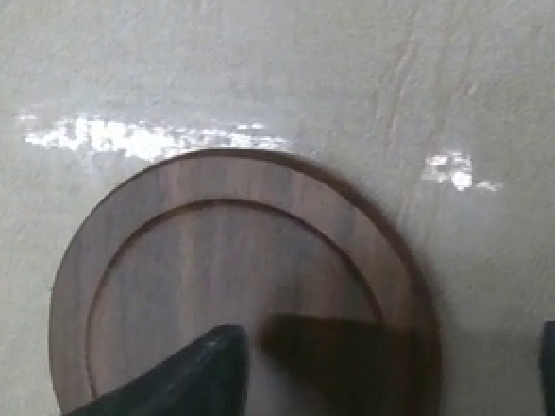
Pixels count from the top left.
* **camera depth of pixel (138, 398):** 0.11 m.
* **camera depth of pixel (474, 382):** 0.15 m.
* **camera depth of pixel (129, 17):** 0.17 m.
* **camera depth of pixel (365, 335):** 0.15 m.
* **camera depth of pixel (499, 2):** 0.15 m.
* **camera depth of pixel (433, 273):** 0.15 m.
